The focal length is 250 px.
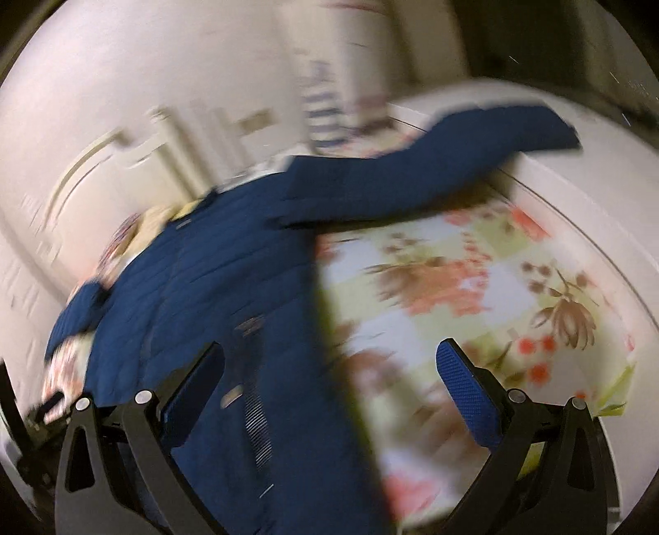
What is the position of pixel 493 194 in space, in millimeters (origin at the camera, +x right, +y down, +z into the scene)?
(208, -101, 268)

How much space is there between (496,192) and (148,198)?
1.489 m

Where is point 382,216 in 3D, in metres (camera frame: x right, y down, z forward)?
(0.060, -0.067, 0.291)

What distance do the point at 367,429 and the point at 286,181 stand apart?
1.137 ft

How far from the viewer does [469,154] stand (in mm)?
235

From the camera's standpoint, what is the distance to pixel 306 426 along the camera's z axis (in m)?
0.158

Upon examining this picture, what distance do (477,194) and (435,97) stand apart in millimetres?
315

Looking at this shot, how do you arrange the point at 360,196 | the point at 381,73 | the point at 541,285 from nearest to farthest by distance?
1. the point at 541,285
2. the point at 360,196
3. the point at 381,73

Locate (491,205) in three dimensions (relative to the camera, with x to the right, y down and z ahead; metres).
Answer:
(0.195, -0.083, 0.259)

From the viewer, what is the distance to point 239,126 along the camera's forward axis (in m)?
1.015

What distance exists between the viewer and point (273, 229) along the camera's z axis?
12.72 inches

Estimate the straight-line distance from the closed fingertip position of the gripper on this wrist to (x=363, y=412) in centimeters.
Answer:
8.4

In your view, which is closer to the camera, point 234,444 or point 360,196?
point 234,444

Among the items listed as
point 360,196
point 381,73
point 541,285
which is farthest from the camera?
point 381,73

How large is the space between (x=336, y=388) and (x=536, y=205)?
280 millimetres

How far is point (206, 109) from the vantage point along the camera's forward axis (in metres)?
0.909

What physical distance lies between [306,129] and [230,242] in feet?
3.276

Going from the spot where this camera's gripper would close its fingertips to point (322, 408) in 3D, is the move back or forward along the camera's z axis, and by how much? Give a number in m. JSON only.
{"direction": "forward", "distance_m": 0.034}

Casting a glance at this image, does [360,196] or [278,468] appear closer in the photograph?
[278,468]

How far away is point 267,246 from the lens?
306mm

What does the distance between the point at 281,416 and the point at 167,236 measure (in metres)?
0.513

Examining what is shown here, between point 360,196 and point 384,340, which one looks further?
point 360,196

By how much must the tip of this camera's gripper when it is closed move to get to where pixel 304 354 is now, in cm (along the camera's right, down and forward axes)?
(-2.2, 2.8, 6.5)

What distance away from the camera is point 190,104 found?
86.5 centimetres

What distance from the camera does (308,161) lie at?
400 millimetres

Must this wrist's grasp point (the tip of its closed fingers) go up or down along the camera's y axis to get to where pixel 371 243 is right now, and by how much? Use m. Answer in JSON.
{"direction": "up", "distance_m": 0.069}

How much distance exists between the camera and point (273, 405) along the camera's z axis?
0.176 metres
